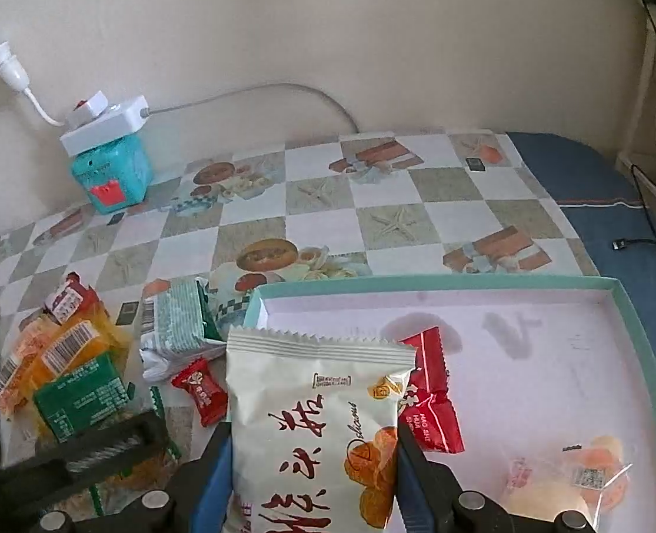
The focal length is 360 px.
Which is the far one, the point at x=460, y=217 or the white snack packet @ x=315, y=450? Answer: the point at x=460, y=217
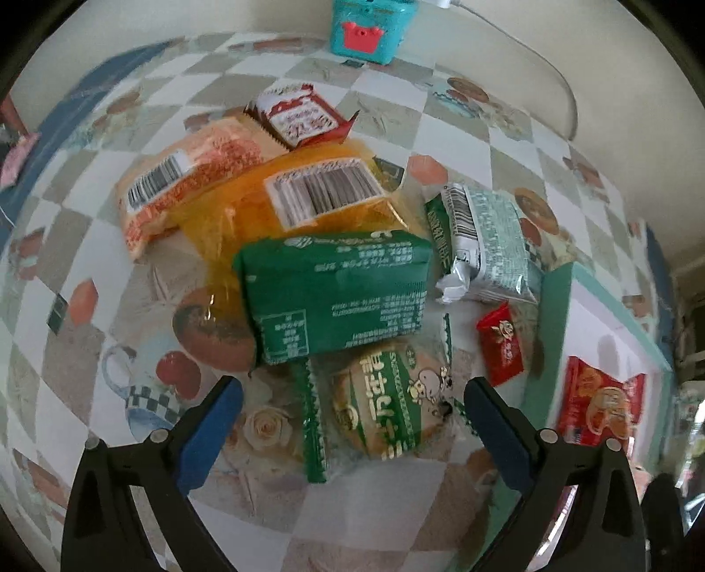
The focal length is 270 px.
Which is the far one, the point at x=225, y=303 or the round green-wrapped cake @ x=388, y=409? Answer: the point at x=225, y=303
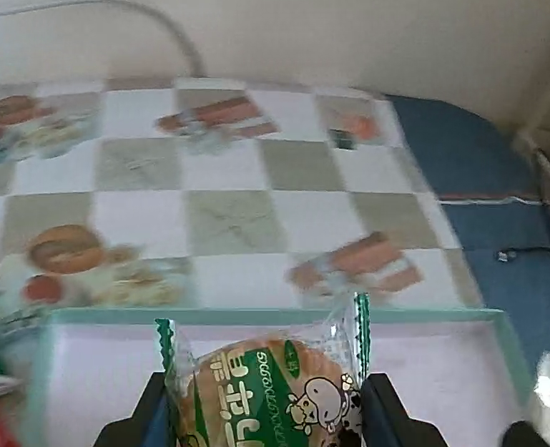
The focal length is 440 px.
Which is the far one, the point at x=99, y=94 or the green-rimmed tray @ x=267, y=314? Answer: the point at x=99, y=94
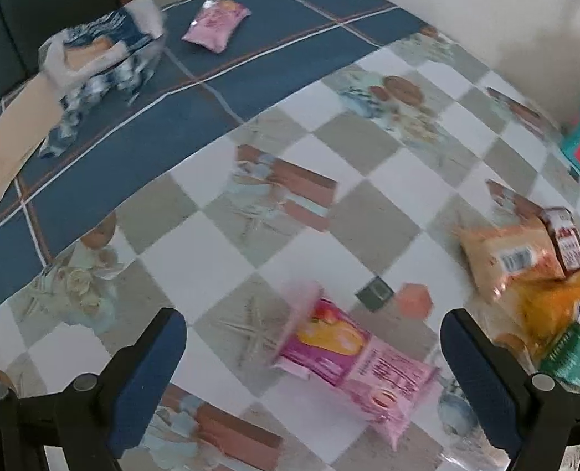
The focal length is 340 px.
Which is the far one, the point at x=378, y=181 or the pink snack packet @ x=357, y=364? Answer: the point at x=378, y=181
